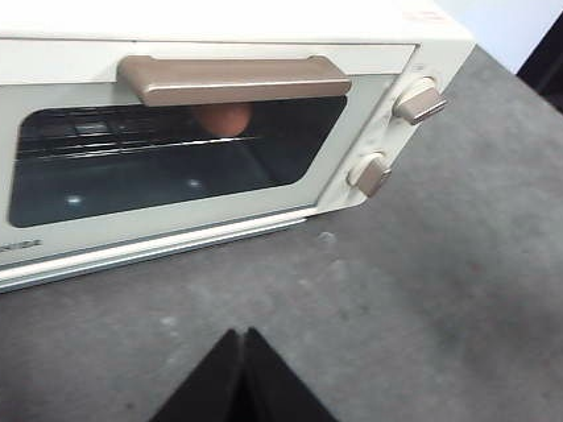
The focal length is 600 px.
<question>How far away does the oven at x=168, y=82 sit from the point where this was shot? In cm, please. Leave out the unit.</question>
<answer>27.4</answer>
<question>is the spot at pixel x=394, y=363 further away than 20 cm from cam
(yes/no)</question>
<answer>yes</answer>
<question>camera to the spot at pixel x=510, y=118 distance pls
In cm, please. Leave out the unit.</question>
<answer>90.6</answer>
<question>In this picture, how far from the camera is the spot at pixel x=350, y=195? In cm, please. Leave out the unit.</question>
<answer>53.0</answer>
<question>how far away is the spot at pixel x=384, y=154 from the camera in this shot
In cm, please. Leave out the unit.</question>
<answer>50.0</answer>
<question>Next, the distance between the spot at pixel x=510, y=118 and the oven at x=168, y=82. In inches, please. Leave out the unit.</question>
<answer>29.4</answer>
